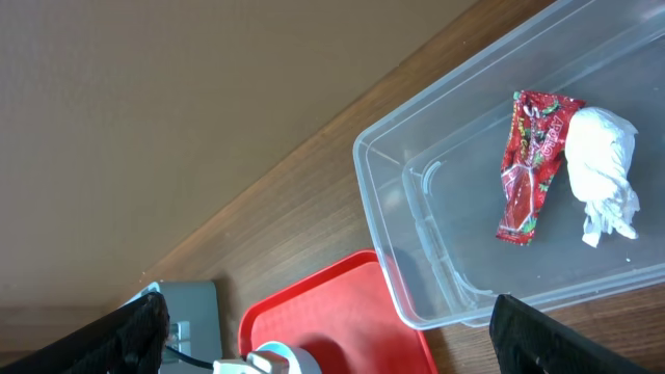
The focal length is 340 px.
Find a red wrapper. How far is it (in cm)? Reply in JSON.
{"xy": [543, 110], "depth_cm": 29.5}
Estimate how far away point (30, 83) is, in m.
0.347
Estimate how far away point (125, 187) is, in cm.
53.1
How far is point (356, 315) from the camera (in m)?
0.403
